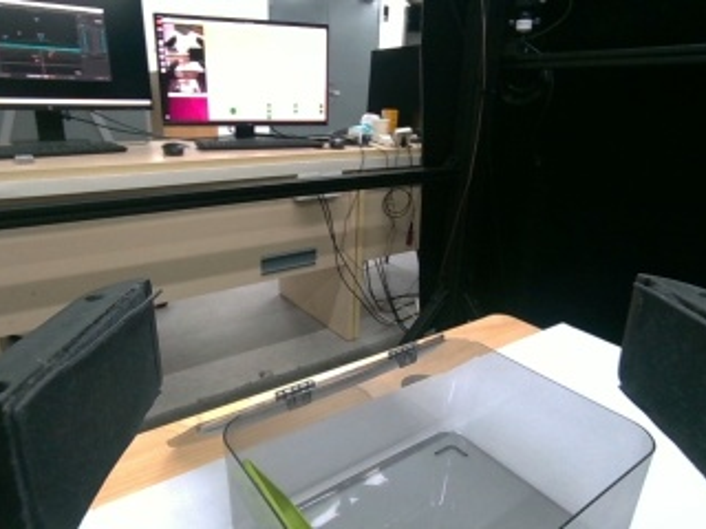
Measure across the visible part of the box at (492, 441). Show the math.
True size ~ 26.7 cm
Edges: (226, 441), (651, 441)
Size in the image = 651 - 226 = 425 px
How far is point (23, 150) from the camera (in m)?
1.295
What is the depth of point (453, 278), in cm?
156.7
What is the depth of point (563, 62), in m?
1.253
